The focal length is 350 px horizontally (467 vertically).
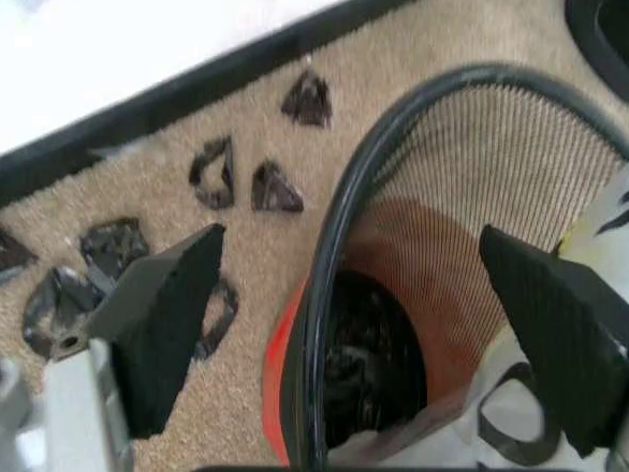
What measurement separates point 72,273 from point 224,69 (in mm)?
215

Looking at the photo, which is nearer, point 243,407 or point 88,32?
point 88,32

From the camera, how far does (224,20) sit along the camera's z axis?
33.4 cm

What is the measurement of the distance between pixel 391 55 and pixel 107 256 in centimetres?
41.1

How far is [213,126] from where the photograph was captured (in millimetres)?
401

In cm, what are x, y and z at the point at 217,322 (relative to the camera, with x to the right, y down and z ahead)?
(-9.9, 6.7, 36.0)

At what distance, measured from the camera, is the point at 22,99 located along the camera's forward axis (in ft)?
0.878

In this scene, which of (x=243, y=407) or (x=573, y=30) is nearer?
(x=243, y=407)

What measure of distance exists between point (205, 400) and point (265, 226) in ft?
0.488

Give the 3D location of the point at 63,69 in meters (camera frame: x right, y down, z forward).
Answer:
(-0.192, -0.096, 0.270)

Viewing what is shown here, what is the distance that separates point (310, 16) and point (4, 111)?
0.299m

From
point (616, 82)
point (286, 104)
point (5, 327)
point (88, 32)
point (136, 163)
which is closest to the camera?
point (88, 32)

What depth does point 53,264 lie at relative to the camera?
1.075 feet

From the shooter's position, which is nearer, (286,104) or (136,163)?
(136,163)

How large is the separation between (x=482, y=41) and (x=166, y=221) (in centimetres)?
53.1

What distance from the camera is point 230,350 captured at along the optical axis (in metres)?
0.358

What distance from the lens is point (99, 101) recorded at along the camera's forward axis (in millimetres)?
314

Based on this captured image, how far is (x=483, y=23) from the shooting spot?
579mm

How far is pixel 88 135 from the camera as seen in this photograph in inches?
12.99

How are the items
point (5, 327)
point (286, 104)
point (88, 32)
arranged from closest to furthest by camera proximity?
point (88, 32) → point (5, 327) → point (286, 104)

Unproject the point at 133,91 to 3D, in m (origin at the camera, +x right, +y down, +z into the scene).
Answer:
(-0.169, -0.101, 0.328)

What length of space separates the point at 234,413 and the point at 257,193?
0.178 m

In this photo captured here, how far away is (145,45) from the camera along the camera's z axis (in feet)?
0.988
